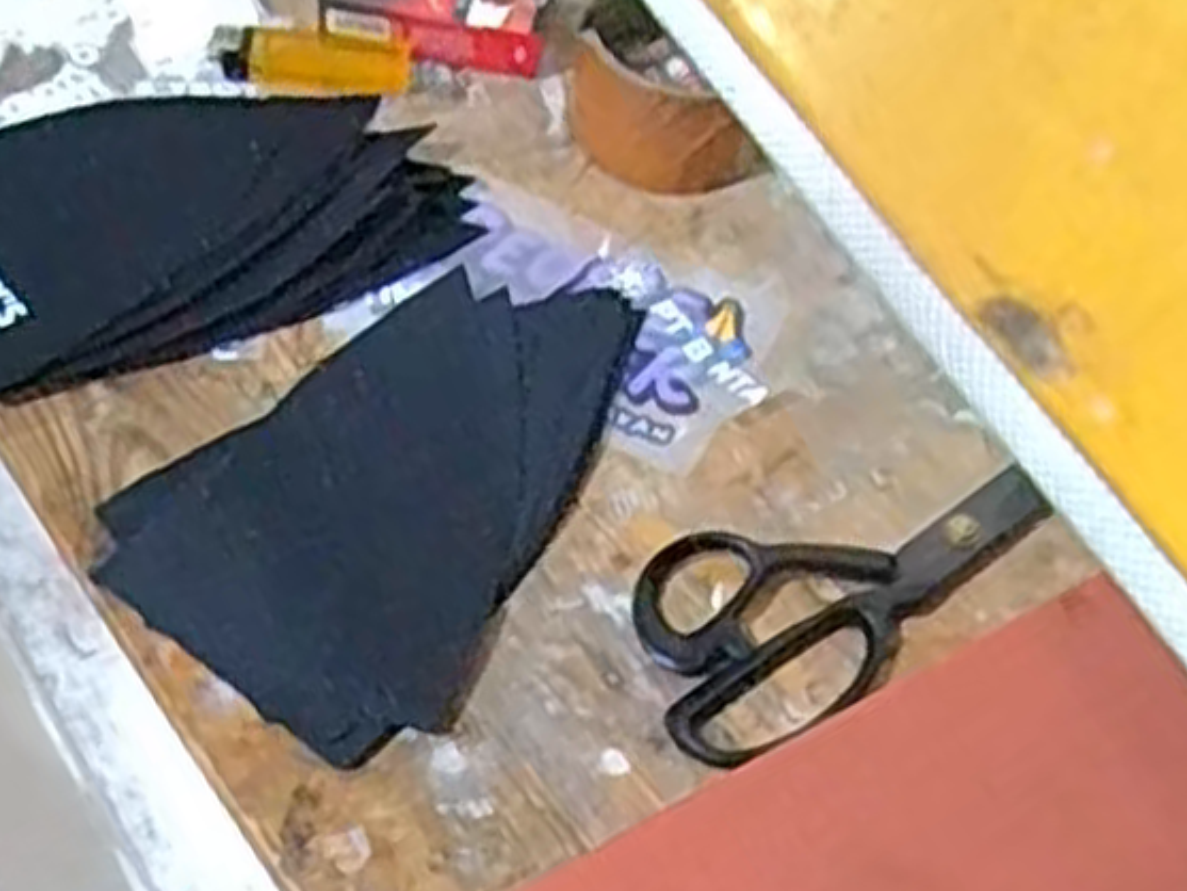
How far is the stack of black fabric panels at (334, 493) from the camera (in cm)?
53.5
